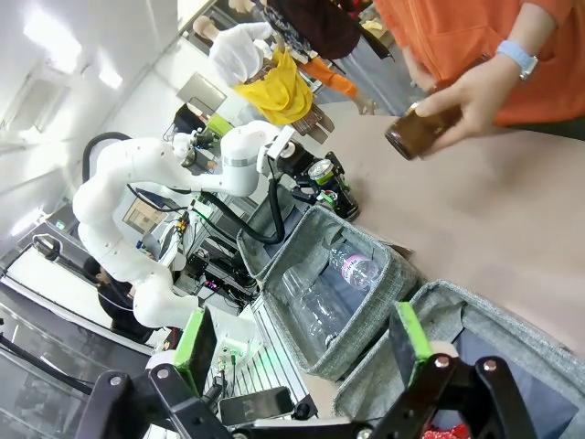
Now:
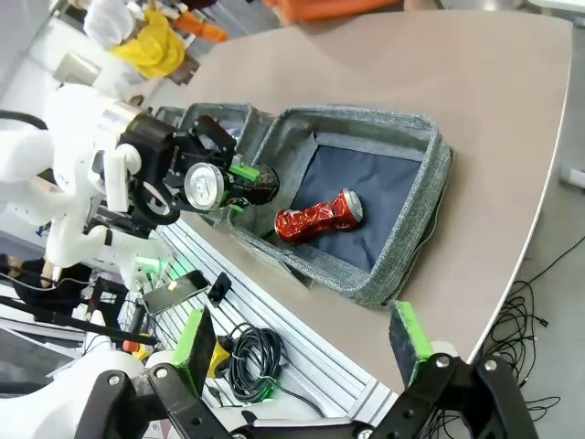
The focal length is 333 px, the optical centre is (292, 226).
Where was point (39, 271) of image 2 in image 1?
[127, 289]
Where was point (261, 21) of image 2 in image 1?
[392, 80]
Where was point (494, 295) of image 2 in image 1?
out of view
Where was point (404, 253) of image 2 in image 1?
out of view
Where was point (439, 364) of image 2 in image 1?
on the gripper
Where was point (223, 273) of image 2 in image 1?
[309, 396]
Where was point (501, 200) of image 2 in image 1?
out of view
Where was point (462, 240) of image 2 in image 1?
out of view
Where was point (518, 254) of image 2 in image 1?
out of view
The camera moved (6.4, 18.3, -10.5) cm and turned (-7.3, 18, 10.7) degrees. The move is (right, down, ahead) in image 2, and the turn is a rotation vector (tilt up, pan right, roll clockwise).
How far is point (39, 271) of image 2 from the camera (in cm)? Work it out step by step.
In image 1: (127, 289)
Lens distortion: too large to triangulate
Depth by eye ≈ 210.0 cm
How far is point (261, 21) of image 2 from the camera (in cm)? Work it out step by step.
In image 1: (392, 80)
Lens distortion: too large to triangulate
Depth by eye ≈ 207.1 cm
